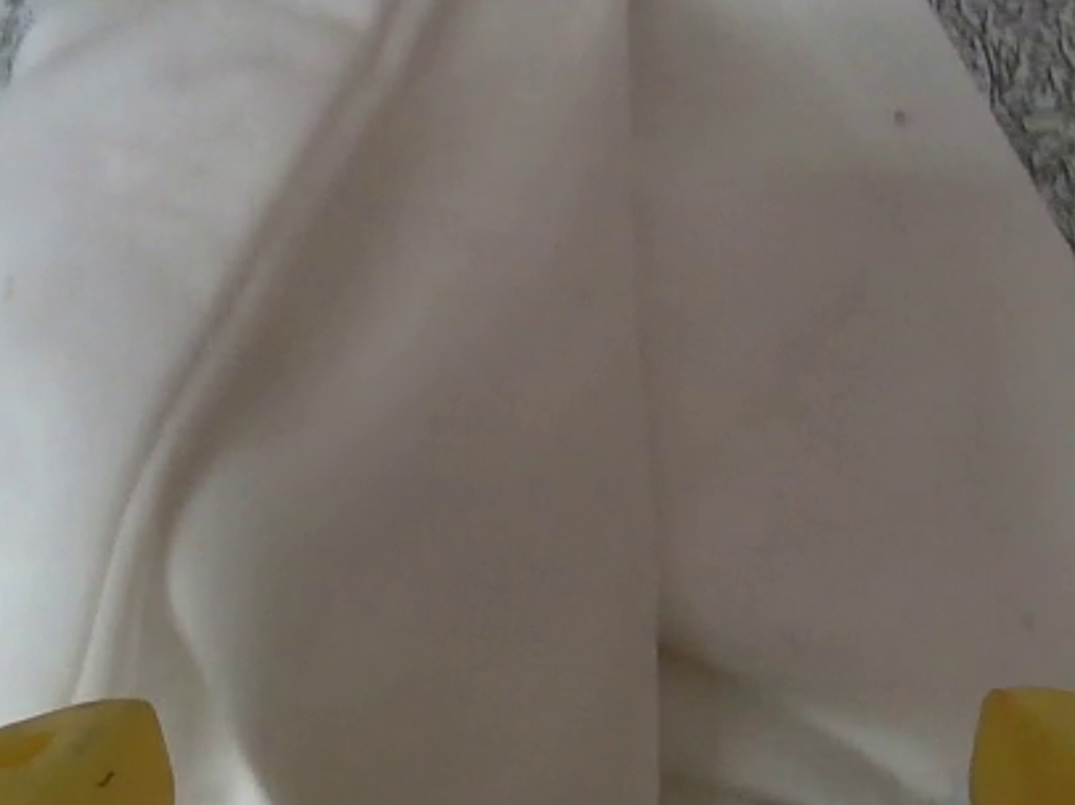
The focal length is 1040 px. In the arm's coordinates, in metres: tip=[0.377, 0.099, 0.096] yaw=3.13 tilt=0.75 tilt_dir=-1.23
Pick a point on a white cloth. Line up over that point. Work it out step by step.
White cloth: pixel (483, 295)
Spot straight below the gripper: (698, 696)
Error right in the picture ~ -0.020 m
Error up in the picture ~ 0.052 m
Picture right, in the arm's axes = (cos(yaw), sin(yaw)) = (cos(3.13), sin(3.13)) = (-1.000, 0.012)
Picture up, in the arm's axes = (-sin(yaw), cos(yaw)) = (-0.012, -1.000)
Move = error right * picture right + error up * picture up = -0.020 * (-1.000, 0.012) + 0.052 * (-0.012, -1.000) = (0.019, -0.052) m
New position = tip + move = (0.377, 0.099) + (0.019, -0.052) = (0.396, 0.047) m
Distance to move = sqrt(0.019**2 + (-0.052)**2) = 0.055 m
Lined up to begin with (within 0.02 m)? 0.055 >= 0.02, so no
